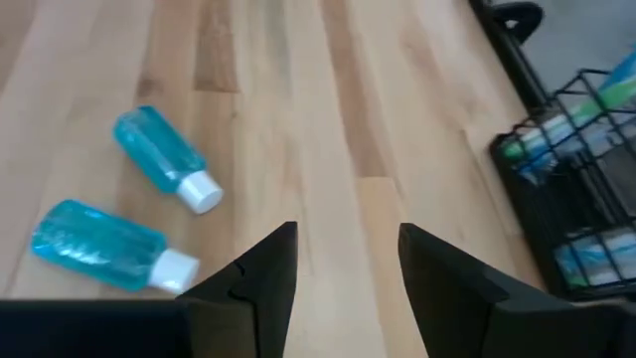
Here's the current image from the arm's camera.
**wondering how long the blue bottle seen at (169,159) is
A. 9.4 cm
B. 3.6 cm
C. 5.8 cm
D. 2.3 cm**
A

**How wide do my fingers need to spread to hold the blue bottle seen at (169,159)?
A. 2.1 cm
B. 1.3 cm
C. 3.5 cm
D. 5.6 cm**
C

